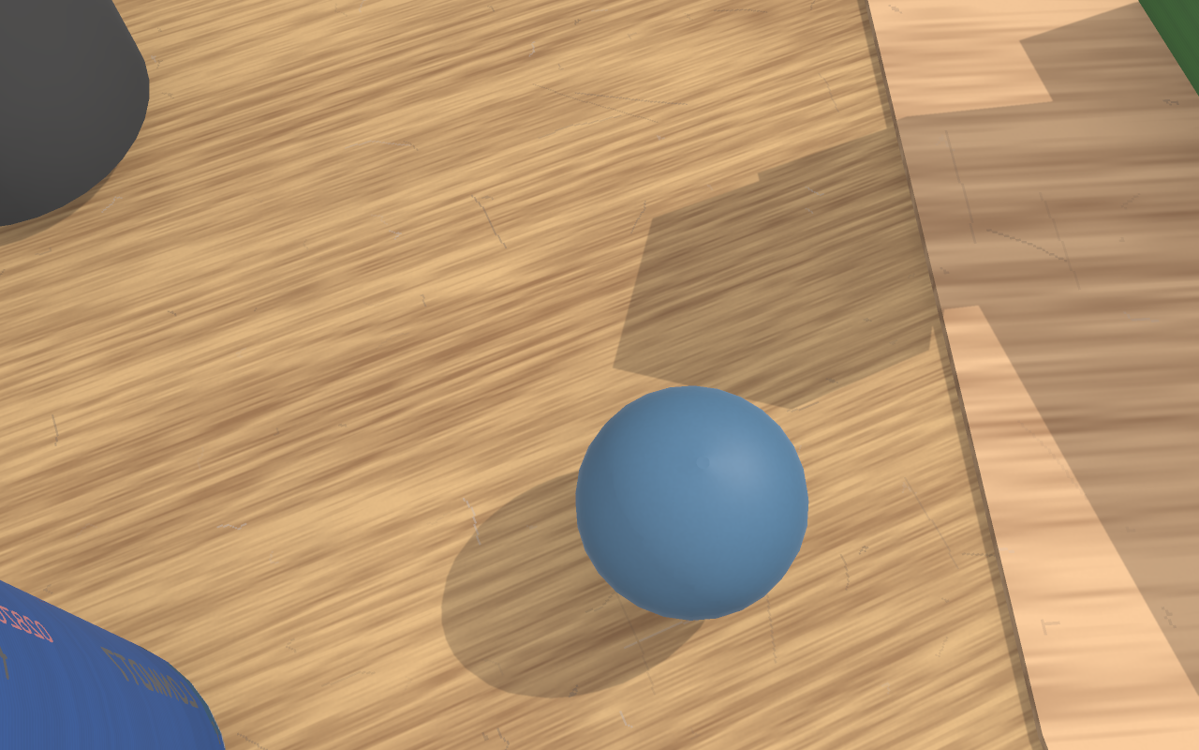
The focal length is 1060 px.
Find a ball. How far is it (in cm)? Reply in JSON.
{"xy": [691, 502], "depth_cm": 17.5}
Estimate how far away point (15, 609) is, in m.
0.135
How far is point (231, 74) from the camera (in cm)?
26.2
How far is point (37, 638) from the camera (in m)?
0.134
